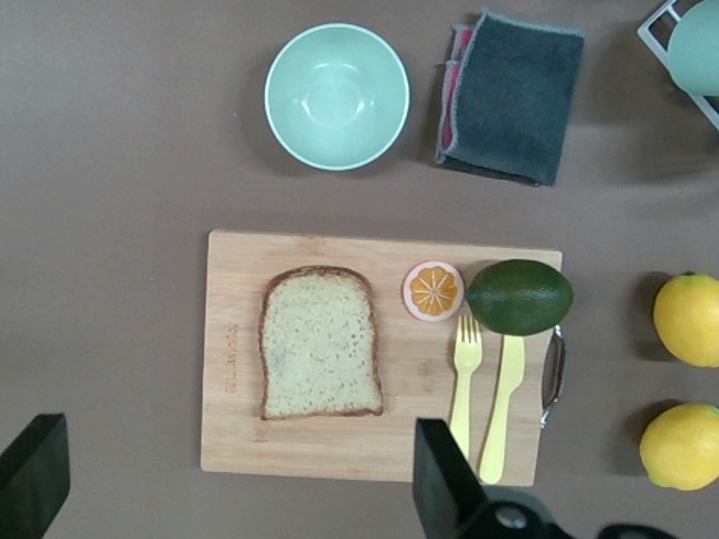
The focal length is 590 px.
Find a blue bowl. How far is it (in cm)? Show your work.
Position in the image: (337, 93)
Edges: (337, 23), (337, 169)
Apparent size = 169 - 23 = 146 px
True size ≈ 12.1 cm
Depth = focal length * true size / apparent size = 590 * 12.1 / 146 = 48.9 cm
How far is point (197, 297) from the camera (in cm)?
56.7
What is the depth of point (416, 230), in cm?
55.8
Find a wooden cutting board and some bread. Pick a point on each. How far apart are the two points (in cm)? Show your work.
Wooden cutting board: pixel (354, 448), depth ≈ 57.4 cm
Bread: pixel (317, 326), depth ≈ 55.6 cm
Gap in the image plane ≈ 12.8 cm
Depth gap = 57.4 - 55.6 = 1.8 cm
Straight-line distance = sqrt(gap in the image plane^2 + depth gap^2) = sqrt(12.8^2 + 1.8^2) = 12.9 cm
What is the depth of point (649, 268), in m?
0.562
